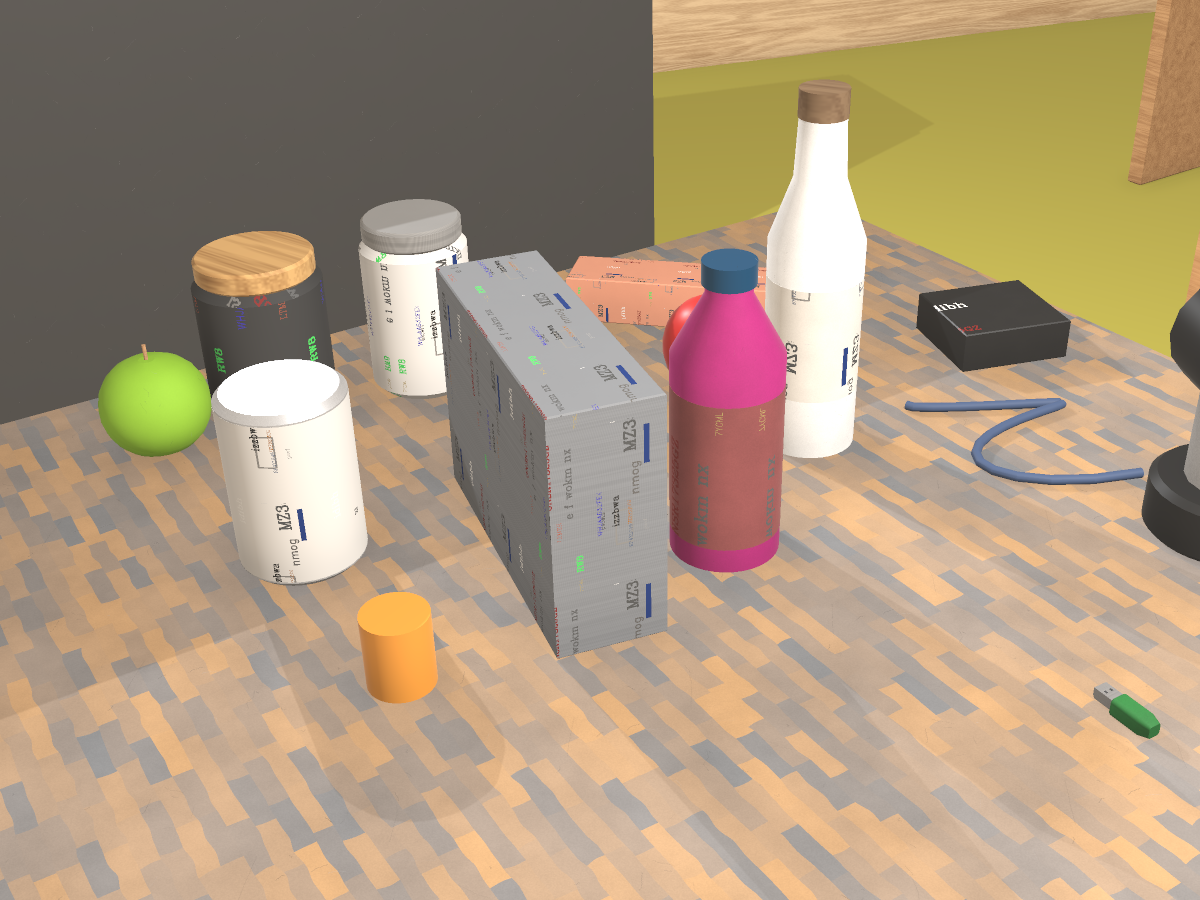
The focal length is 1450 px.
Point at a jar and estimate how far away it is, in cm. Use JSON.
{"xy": [259, 303], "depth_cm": 92.0}
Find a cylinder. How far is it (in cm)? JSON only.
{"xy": [398, 647], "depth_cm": 71.2}
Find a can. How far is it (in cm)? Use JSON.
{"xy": [291, 470], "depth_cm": 77.8}
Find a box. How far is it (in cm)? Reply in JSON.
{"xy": [557, 450], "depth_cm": 69.4}
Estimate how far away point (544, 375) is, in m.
0.721
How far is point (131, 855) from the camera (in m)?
0.645
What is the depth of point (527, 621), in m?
0.785
